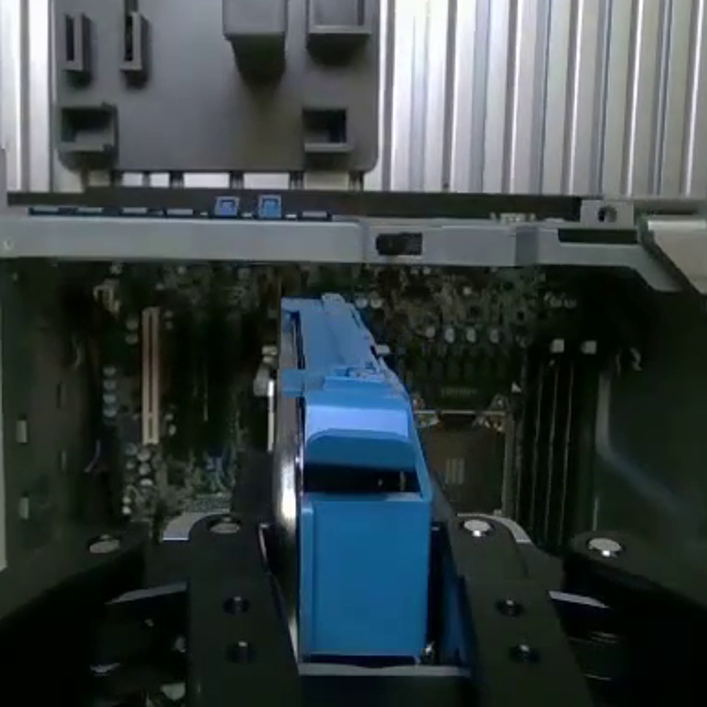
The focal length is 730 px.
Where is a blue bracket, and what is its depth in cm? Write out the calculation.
Pixel: (364, 540)
Edges: (305, 481), (428, 472)
Size in the image = sqrt((428 - 305)**2 + (481 - 472)**2) = 123 px
Actual size ~ 2.1 cm
Depth = focal length * actual size / size in the image = 730 * 2.1 / 123 = 12.5 cm
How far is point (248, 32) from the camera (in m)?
0.330
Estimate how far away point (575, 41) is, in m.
0.472
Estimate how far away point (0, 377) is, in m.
0.318
